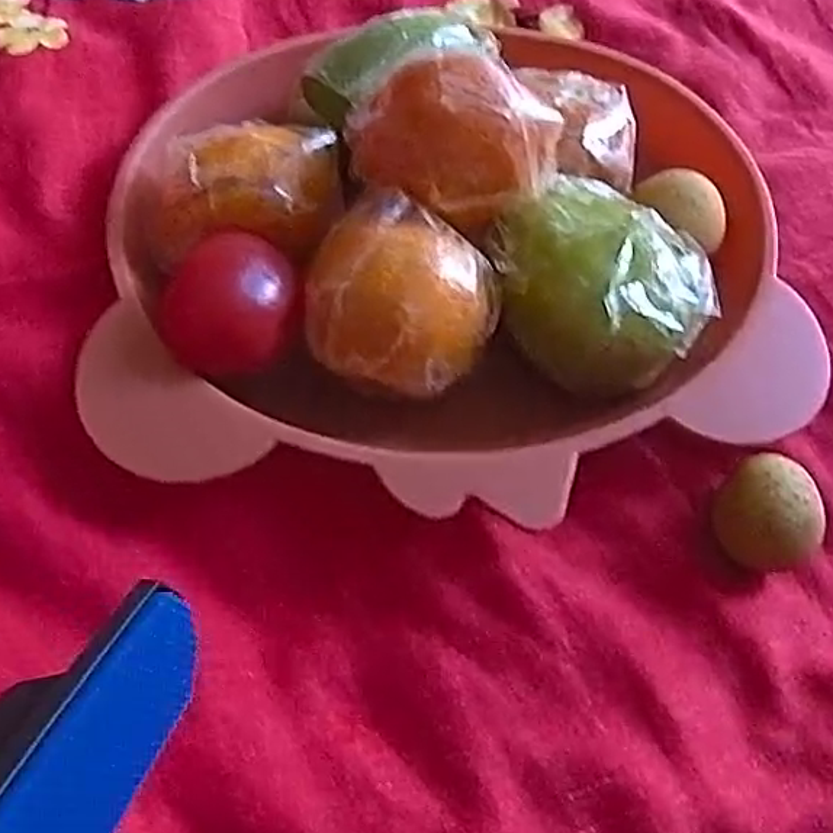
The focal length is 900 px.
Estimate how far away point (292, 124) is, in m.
0.20
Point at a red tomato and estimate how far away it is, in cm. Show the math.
Location: (230, 302)
Edge pixels: (180, 365), (280, 252)
Apparent span = sqrt((280 - 180)^2 + (365 - 252)^2) = 151 px
Real span ≈ 3.0 cm
Depth = focal length * real span / apparent span = 900 * 3.0 / 151 = 17.9 cm
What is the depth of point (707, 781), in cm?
15.0
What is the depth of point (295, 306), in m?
0.17
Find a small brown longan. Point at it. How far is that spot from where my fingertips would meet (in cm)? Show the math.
Where the fingertips would meet: at (546, 585), depth ≈ 13.1 cm
Small brown longan: at (681, 202), depth ≈ 20.8 cm
Ahead = object depth - fingertip depth = 20.8 - 13.1 = 7.7 cm
Right of the fingertips ≈ 3.2 cm
Down from the fingertips ≈ -7.0 cm
Total distance = sqrt(ahead^2 + right^2 + down^2) = sqrt(7.7^2 + 3.2^2 + (-7.0)^2) = 10.9 cm
